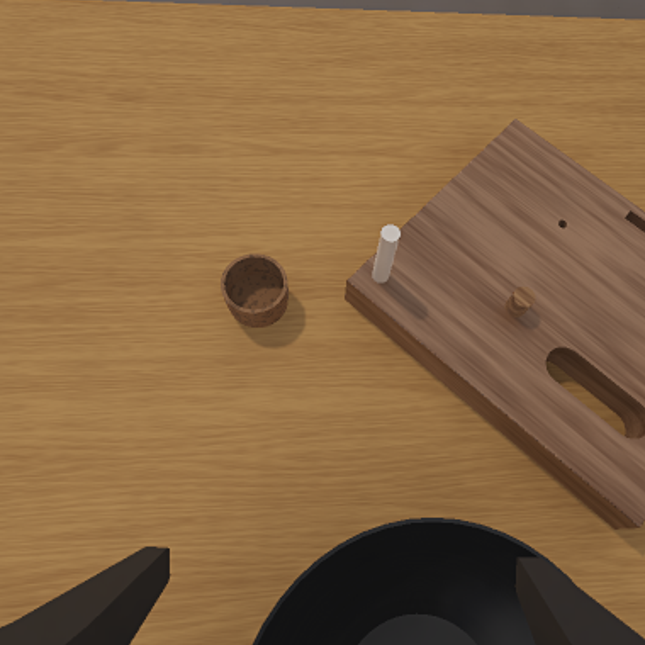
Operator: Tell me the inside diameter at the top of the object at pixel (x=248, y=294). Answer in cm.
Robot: 3cm
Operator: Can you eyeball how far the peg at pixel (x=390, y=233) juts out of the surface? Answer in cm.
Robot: 4cm
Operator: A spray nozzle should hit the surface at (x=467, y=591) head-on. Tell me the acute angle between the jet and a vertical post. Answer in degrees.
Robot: 40°
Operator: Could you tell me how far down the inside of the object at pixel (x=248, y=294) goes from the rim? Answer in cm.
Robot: 2cm
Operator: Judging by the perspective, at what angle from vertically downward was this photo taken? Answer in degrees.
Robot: 22°
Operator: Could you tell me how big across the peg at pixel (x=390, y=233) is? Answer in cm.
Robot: 1cm
